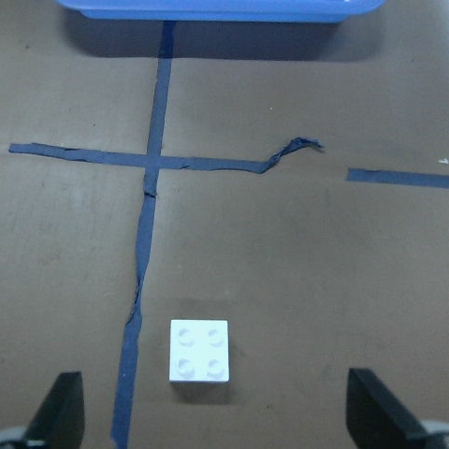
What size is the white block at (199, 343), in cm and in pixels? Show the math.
True size ≈ 3.2 cm
Endpoints: (199, 320), (199, 381)
Size in the image = 381 − 320 = 61 px
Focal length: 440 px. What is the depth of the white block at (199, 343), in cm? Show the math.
Depth = focal length × true size ÷ size in the image = 440 × 3.2 ÷ 61 = 23.1 cm
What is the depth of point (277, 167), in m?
0.30
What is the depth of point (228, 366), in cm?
25.3
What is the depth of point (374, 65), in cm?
33.7
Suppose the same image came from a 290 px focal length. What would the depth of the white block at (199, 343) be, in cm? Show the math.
Depth = focal length × true size ÷ size in the image = 290 × 3.2 ÷ 61 = 15.2 cm
